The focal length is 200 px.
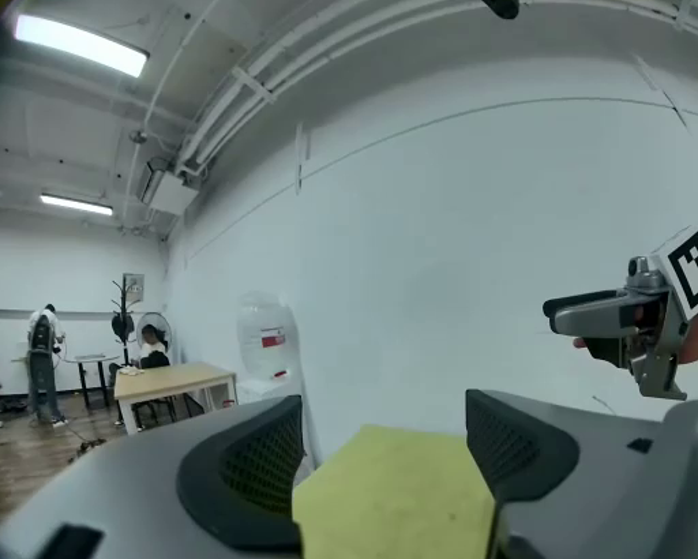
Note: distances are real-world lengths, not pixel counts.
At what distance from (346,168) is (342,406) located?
1.361 meters

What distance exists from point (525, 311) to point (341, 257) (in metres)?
0.891

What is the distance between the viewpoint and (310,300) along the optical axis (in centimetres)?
119.7

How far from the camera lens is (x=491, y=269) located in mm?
678

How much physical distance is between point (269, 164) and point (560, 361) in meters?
2.358

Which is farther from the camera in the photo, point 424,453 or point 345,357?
point 345,357

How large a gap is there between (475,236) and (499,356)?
49.1cm

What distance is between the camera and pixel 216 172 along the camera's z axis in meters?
2.527

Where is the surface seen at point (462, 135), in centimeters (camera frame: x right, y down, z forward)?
(52.0, -71.8, 80.2)

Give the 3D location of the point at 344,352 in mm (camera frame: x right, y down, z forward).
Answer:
(-31, 374, 1019)

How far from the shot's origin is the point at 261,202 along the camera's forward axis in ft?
5.500

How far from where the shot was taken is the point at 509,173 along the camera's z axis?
667 mm

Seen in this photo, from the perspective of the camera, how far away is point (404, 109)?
1014mm

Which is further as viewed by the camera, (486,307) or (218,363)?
(218,363)

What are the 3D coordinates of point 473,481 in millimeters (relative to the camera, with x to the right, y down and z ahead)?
(279, 485, 296)

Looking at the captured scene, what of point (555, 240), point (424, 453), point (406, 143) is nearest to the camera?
point (424, 453)

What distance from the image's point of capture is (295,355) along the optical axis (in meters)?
1.211

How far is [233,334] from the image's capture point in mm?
1703

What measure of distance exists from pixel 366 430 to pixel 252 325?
803 mm

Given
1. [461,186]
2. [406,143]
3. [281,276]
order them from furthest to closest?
[281,276] → [406,143] → [461,186]

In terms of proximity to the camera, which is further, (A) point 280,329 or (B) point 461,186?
(A) point 280,329

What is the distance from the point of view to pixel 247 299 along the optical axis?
3.745ft

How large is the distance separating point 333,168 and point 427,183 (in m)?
0.638
